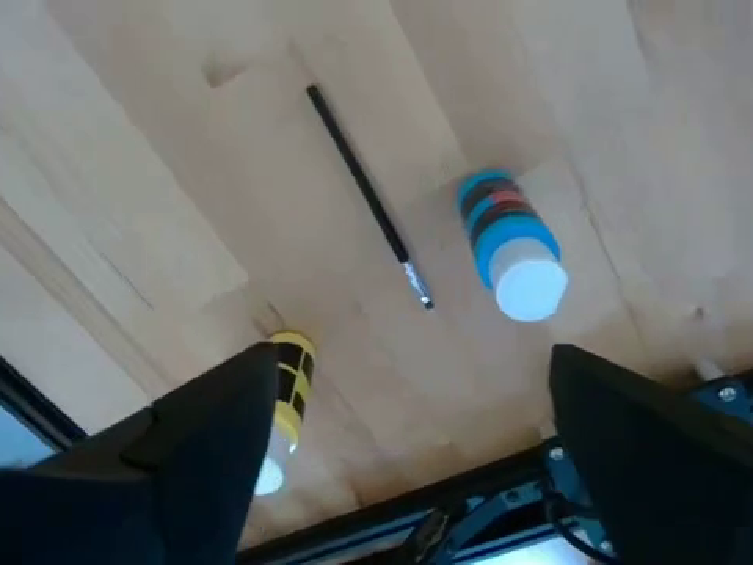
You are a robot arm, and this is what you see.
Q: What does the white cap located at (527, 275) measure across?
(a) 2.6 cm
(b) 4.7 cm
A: a
